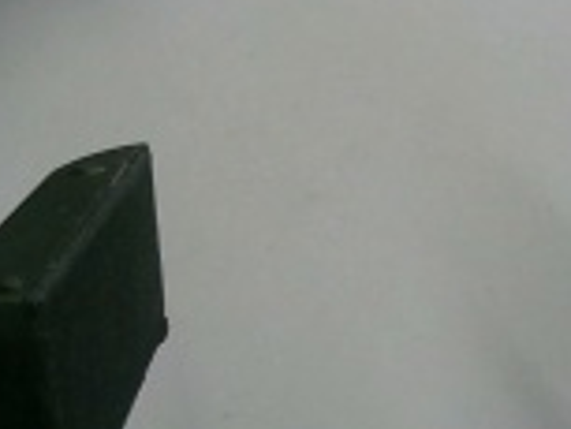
does the point at 9,69 sit further than 5 inches away from the lens
Yes or no? -> Yes.
Tell me how far into the scene the point at 184,248 sits, measured from the camera. Use a full sentence. -> The point at 184,248 lies at roughly 9 inches from the camera.
I want to know how far the point at 263,221 is from the camera. Use a full sentence. -> The point at 263,221 appears at a camera distance of 9 inches.
Given the point at 498,42 and the point at 408,277, return the one closer to the camera. Use a full sentence. -> Checking the point at 498,42 against the point at 408,277, the one with less depth is the point at 408,277.
Tell me the distance between the point at 539,415 and the point at 263,221. Use a full sentence. -> The 3D distance between the point at 539,415 and the point at 263,221 comes to 4 inches.
dist the point at 184,248 to the point at 274,214? Use a full sentence. -> The point at 274,214 lies at a distance from the point at 184,248 of about 1 inch.
